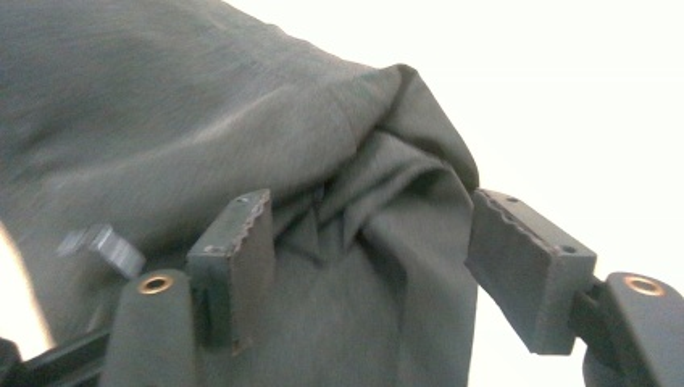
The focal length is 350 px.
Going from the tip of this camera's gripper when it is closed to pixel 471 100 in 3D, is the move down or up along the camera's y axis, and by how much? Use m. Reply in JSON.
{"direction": "up", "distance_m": 0.069}

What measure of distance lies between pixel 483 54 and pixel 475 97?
46 millimetres

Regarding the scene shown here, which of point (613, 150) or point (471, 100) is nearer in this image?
point (613, 150)

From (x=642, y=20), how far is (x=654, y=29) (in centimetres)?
1.3

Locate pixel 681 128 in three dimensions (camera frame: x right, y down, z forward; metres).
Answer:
(0.194, -0.037, 0.199)

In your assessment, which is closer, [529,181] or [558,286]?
[558,286]

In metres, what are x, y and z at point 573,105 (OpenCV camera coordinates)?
(0.147, -0.055, 0.220)

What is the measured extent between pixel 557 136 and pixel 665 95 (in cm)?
7.2

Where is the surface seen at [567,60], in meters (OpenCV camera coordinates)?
(0.157, -0.092, 0.241)

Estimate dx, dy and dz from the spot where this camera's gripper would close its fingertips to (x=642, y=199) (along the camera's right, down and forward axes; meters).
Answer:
(0.148, -0.003, 0.068)

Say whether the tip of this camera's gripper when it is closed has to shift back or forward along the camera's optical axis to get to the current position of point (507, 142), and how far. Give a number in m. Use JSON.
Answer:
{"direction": "forward", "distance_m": 0.101}

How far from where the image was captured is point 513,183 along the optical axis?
0.198 metres

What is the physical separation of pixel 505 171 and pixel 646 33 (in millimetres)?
159

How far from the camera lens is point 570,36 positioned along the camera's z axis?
0.833 feet

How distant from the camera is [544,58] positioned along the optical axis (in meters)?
0.246

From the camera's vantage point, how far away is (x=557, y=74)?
0.774 ft

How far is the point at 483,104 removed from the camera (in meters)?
0.233

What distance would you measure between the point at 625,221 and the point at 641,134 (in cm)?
6.2

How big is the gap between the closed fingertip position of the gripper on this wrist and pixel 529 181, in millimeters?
129

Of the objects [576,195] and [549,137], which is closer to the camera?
[576,195]

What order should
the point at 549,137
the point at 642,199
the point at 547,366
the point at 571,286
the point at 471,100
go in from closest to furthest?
1. the point at 571,286
2. the point at 547,366
3. the point at 642,199
4. the point at 549,137
5. the point at 471,100

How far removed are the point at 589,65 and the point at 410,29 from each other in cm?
13.2

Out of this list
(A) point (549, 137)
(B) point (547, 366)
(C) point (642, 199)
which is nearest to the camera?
(B) point (547, 366)

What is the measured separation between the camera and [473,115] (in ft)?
0.752

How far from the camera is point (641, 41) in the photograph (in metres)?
0.240

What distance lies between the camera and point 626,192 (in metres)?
0.184

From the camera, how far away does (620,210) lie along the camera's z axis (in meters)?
0.179
